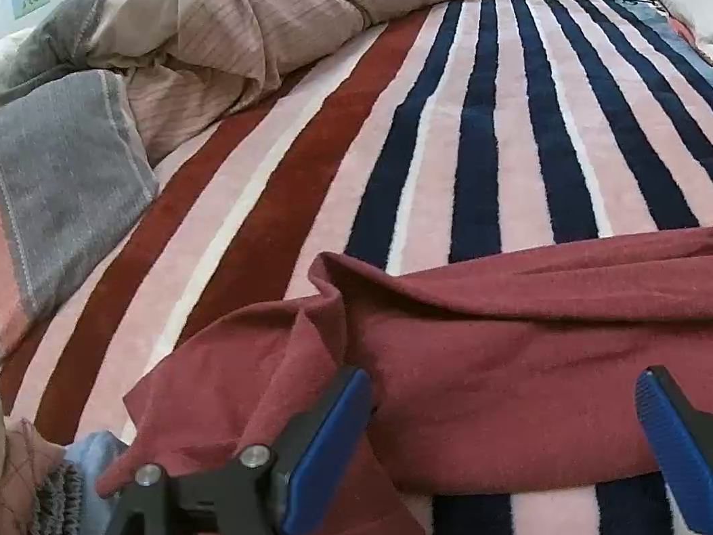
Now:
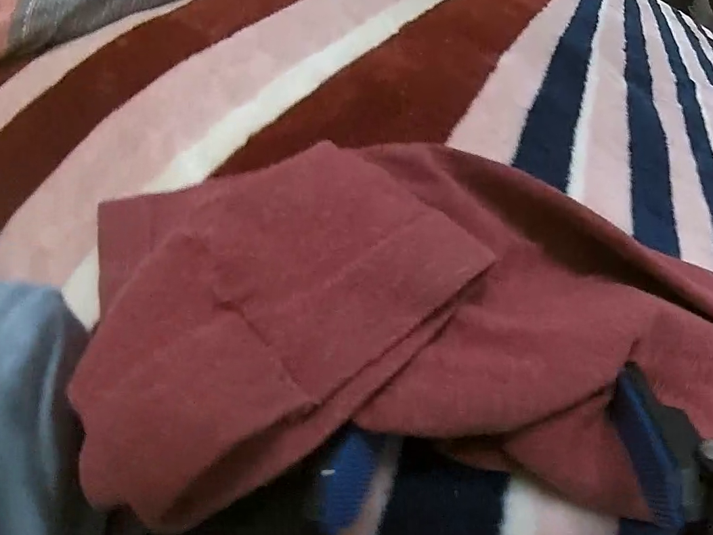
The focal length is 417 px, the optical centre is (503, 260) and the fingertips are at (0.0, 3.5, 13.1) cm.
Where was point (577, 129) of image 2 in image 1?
[404, 189]
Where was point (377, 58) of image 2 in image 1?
[252, 220]
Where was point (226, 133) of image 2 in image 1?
[175, 320]
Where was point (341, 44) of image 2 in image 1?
[228, 222]
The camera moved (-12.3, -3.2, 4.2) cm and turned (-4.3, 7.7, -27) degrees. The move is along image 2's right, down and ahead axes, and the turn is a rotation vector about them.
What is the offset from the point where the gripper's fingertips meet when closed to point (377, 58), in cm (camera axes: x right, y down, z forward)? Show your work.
In image 1: (252, 220)
Lens distortion: too large to triangulate
Depth: about 21.3 cm
Right of the camera: about -7.3 cm
Down from the camera: about -11.7 cm
Offset = (right, down, depth) - fingertips = (-7.3, -11.7, 21.3) - (0.0, 3.5, 13.1) = (-7.3, -15.2, 8.2) cm
Would closing now pinch that exact spot? no
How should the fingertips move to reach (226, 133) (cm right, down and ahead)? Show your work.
In image 1: (175, 320)
Lens distortion: too large to triangulate
Depth: about 14.1 cm
Right of the camera: about -11.7 cm
Down from the camera: about -5.4 cm
Offset = (right, down, depth) - fingertips = (-11.7, -5.4, 14.1) - (0.0, 3.5, 13.1) = (-11.7, -8.9, 1.0) cm
Would closing now pinch that exact spot? no
